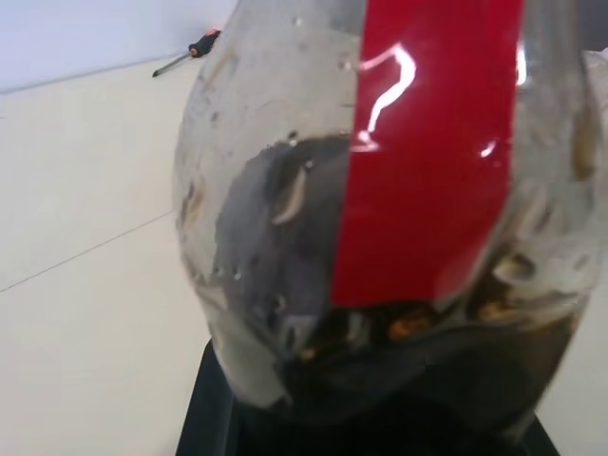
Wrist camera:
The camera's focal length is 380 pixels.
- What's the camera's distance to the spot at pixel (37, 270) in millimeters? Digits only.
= 194
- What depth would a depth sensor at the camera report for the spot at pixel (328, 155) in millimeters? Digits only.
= 123
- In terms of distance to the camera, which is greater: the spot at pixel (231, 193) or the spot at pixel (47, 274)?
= spot at pixel (47, 274)
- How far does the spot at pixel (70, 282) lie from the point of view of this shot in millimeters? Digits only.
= 186
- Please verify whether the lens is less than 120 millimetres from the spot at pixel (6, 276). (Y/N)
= N
